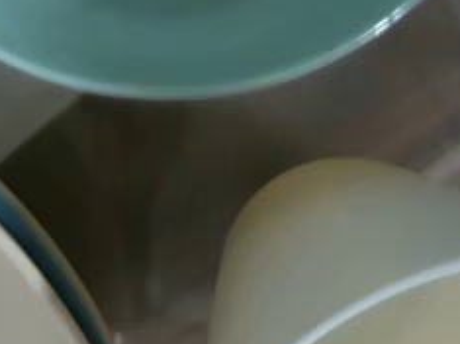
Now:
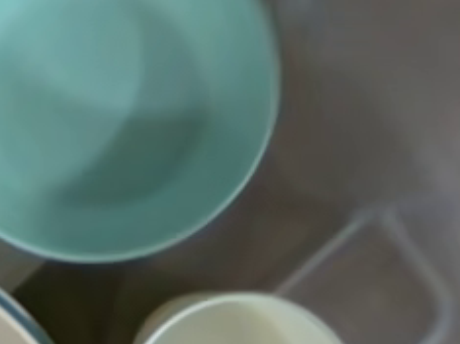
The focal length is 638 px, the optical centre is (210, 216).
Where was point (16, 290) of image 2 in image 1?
[9, 159]
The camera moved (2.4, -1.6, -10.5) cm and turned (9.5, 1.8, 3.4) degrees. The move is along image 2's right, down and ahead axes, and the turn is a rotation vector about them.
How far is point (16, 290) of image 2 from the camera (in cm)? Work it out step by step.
Same point in image 1: (9, 159)
Lens distortion: small
With the camera's turn undone = (9, 159) rotated by (-9.5, -1.8, -3.4) degrees = (-13, 278)
Parallax in x = -13 − 16 = -29 px
Pixels from centre = -13 − 210 = -223 px
Depth = (focal length × move right − pixels from centre × move ahead) ÷ parallax = (638 × 2.4 − (-223) × (-10.5)) ÷ (-29) = (1531.2 − 2341.5) ÷ (-29) = -810.3 ÷ (-29) = 27.9 cm
